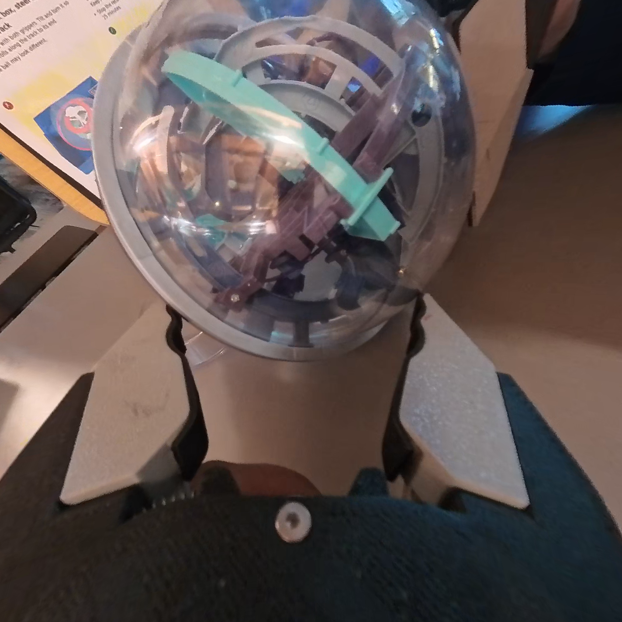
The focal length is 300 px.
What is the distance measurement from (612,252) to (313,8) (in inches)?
8.22

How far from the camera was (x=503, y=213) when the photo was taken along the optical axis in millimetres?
223

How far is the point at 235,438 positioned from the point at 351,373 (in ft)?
0.277

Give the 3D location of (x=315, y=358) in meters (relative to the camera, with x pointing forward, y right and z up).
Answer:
(0.106, 0.001, -0.017)

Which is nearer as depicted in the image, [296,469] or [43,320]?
[296,469]

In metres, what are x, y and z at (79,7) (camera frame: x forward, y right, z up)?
(0.278, -0.223, 0.290)

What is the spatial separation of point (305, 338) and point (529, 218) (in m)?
0.205

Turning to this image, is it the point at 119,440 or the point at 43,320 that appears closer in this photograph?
the point at 119,440

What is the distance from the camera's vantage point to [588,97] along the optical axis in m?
0.240

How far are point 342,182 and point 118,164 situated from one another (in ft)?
0.211

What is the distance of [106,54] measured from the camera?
0.956ft

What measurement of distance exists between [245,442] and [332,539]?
148 mm

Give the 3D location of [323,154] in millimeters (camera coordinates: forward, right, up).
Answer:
(77, 3, 40)

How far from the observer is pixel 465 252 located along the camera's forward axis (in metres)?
0.214

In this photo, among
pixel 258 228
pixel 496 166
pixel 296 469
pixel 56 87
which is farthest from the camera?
pixel 56 87

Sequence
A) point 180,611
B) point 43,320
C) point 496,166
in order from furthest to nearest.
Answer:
point 43,320, point 496,166, point 180,611

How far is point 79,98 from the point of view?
0.911 ft

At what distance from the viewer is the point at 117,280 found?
32.3cm

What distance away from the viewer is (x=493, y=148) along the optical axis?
13.9 centimetres

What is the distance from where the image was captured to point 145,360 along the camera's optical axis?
0.281ft

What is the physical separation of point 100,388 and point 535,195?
0.928 ft

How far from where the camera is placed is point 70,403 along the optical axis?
0.072m
